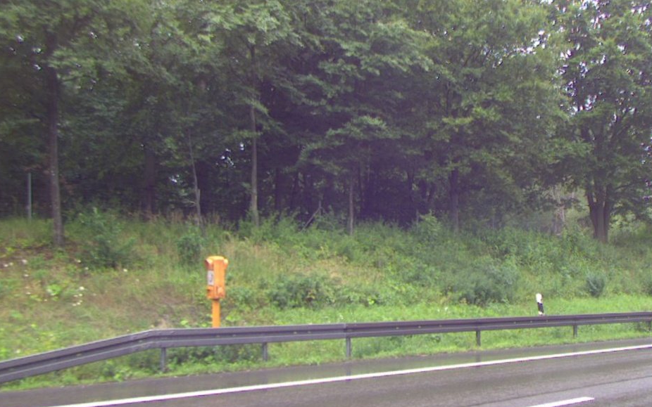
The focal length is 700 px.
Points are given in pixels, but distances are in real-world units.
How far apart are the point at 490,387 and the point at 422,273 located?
10962 millimetres

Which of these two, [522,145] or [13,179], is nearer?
[522,145]

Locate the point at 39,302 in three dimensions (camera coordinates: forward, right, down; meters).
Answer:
(13.65, -5.52, 1.86)

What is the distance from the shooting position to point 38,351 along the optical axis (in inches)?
421

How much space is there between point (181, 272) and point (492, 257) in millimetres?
10076

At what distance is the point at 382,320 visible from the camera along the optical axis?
47.8 feet

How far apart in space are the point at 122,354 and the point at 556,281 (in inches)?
641

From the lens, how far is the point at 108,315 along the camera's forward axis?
551 inches

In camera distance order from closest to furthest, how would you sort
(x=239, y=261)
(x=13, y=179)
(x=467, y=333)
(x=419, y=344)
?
(x=419, y=344) < (x=467, y=333) < (x=239, y=261) < (x=13, y=179)

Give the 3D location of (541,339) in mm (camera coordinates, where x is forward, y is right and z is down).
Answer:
(17374, 5500, 3349)

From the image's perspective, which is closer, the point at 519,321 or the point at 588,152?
the point at 519,321

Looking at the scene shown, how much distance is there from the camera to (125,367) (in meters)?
11.2

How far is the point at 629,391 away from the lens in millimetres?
9327

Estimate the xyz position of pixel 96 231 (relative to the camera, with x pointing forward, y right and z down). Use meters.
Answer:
(16.85, -5.41, 0.67)

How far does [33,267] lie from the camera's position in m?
15.5

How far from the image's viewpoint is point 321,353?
14002mm

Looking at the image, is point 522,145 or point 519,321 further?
point 522,145

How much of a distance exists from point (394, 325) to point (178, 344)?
196 inches

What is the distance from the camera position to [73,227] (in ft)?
59.8

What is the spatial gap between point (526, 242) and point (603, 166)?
743 centimetres

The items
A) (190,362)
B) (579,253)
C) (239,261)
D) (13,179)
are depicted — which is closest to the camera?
(190,362)

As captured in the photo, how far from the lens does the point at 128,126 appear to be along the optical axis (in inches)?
832

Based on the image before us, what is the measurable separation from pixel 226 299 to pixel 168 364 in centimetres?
443
